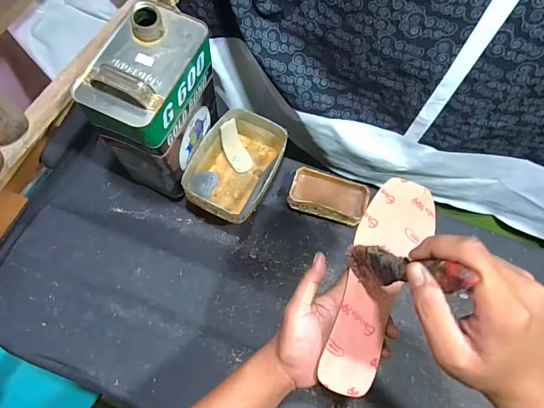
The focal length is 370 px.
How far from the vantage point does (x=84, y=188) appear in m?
0.639

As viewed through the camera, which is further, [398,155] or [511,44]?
[398,155]

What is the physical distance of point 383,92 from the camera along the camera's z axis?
69.6 centimetres

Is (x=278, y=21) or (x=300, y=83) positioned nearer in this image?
(x=278, y=21)

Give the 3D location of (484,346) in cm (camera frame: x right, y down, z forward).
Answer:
(13.6, 9.2, 24.3)

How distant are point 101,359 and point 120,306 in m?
0.078

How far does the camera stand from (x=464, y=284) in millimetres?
238

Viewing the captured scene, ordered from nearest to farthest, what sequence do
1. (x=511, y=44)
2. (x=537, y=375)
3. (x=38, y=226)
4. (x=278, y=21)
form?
(x=537, y=375) → (x=511, y=44) → (x=38, y=226) → (x=278, y=21)

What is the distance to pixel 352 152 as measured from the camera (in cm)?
85.1

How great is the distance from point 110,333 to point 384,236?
16.59 inches

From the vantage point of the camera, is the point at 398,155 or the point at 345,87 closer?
the point at 345,87

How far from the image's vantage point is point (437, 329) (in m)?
0.253

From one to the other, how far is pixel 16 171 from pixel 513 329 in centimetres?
72.9

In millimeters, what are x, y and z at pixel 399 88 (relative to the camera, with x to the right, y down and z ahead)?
(225, -205, 671)

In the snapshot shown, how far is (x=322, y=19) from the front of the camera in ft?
2.028

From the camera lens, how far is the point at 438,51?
0.578 metres

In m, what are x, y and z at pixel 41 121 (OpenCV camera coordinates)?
(-0.311, -0.111, 0.488)

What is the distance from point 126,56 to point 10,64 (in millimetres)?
681

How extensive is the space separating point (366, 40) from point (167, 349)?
1.880 feet

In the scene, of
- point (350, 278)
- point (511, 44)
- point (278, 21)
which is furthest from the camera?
point (278, 21)

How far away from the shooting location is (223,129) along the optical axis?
0.636m

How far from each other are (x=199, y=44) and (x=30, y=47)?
44.0 cm

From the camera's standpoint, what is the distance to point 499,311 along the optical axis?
23.3 centimetres
